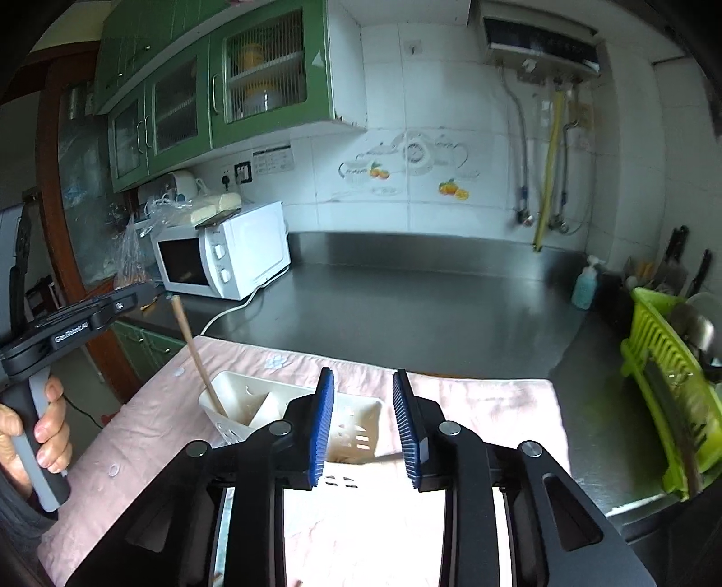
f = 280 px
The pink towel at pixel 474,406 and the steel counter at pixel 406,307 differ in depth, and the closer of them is the pink towel.
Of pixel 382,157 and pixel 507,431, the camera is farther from pixel 382,157.
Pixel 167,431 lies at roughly 35.9 centimetres from the camera.
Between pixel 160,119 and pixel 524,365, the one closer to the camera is pixel 524,365.
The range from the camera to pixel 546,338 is 55.1 centimetres.
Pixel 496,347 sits 54.3 centimetres from the camera.
